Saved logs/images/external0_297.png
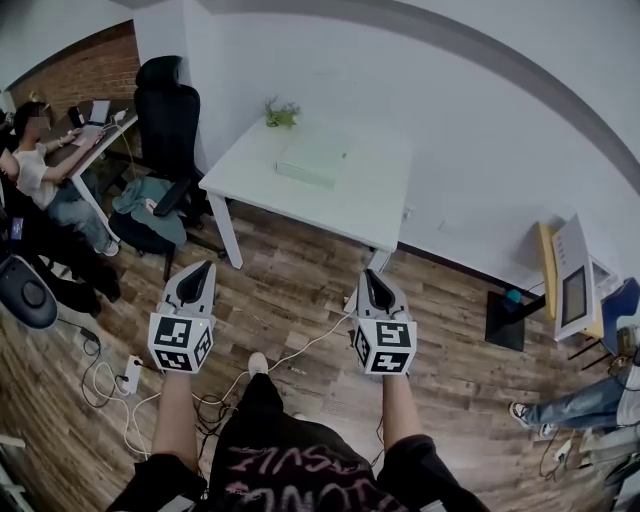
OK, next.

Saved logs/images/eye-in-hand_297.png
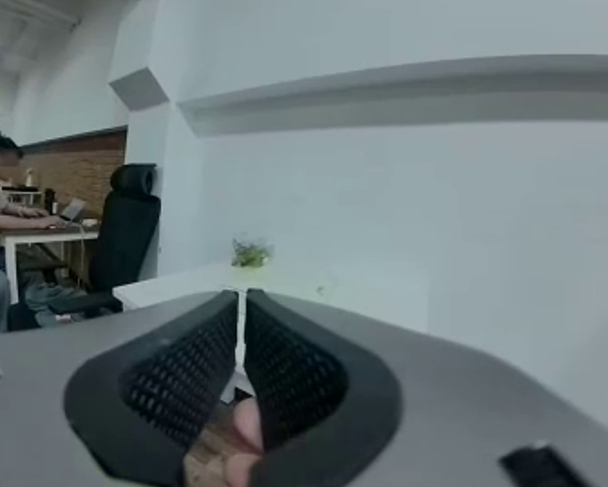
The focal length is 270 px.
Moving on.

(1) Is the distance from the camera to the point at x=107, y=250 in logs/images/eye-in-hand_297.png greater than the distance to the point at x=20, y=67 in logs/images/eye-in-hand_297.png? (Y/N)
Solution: N
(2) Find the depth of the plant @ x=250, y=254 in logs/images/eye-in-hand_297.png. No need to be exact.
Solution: about 1.1 meters
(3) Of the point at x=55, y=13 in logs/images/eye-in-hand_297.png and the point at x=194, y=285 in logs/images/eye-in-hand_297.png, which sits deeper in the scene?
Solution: the point at x=55, y=13 in logs/images/eye-in-hand_297.png
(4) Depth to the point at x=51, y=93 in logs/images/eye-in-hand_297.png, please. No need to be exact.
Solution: about 2.0 meters
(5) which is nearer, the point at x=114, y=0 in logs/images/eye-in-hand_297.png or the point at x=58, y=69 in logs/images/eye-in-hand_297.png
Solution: the point at x=114, y=0 in logs/images/eye-in-hand_297.png
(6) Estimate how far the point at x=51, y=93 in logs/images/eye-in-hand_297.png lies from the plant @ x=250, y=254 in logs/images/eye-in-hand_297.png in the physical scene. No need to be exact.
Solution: about 3.3 meters
